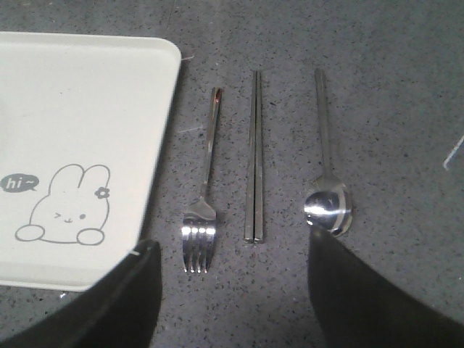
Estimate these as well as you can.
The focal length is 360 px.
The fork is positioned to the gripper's left.
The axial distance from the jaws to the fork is 14.0 cm.
